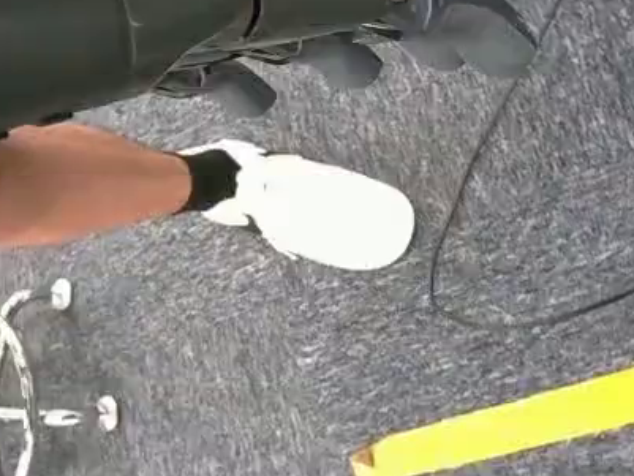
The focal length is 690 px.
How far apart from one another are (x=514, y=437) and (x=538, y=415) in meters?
0.033

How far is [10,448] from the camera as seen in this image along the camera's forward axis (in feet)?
3.571

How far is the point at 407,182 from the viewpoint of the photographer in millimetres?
753

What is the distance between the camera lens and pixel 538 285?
67.2 centimetres

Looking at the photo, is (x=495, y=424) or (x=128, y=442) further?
(x=128, y=442)

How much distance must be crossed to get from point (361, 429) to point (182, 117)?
469mm

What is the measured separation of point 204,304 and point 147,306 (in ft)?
0.336

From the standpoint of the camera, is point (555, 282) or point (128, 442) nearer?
point (555, 282)

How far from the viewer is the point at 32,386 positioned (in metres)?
1.064

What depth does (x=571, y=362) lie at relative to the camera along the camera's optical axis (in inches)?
25.62

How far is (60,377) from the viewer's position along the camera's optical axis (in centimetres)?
103.8

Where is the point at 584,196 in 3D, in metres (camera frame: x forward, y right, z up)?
(0.652, 0.256, 0.039)

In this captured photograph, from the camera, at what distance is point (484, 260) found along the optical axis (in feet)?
2.308

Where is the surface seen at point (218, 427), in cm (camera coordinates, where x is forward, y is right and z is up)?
(88.0, -12.5, -24.2)

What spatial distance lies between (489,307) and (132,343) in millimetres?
514

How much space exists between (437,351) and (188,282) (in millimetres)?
356

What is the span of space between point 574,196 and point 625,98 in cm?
10.2

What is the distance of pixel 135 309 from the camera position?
3.159ft

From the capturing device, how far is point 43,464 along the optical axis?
105.2cm

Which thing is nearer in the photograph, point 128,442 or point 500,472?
point 500,472

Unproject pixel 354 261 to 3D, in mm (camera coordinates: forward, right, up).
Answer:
(771, 43, -27)
